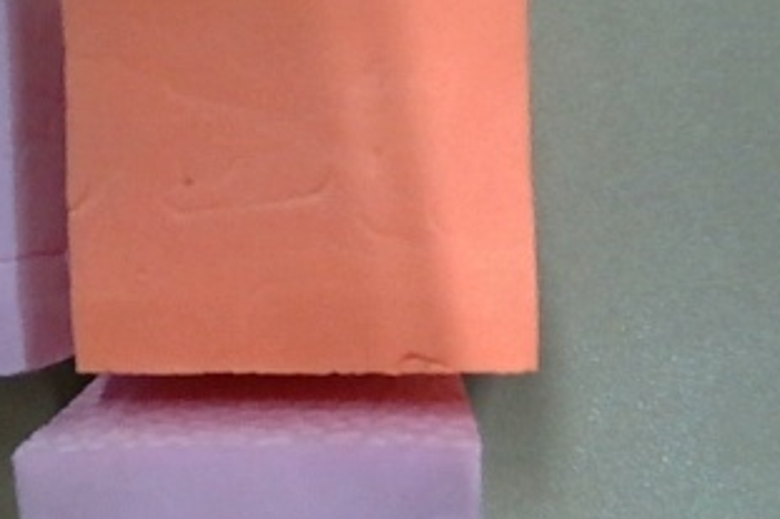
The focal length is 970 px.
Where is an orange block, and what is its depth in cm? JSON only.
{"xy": [299, 91], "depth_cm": 12.0}
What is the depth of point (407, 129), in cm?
11.9
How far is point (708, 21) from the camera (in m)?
0.17
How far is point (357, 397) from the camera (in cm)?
12.7
